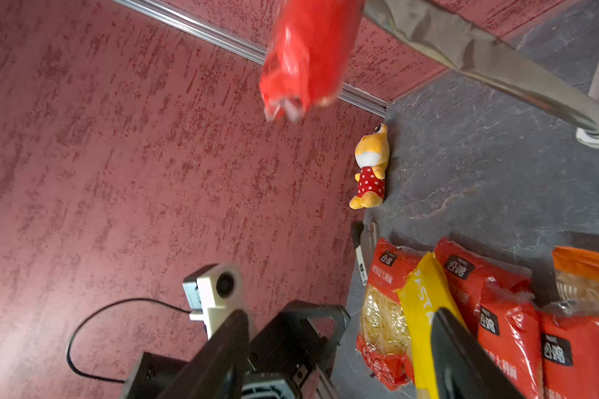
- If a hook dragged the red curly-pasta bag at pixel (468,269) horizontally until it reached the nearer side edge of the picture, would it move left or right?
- right
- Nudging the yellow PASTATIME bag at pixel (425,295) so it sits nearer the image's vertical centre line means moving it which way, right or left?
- left
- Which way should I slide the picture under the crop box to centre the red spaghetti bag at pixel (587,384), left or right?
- left
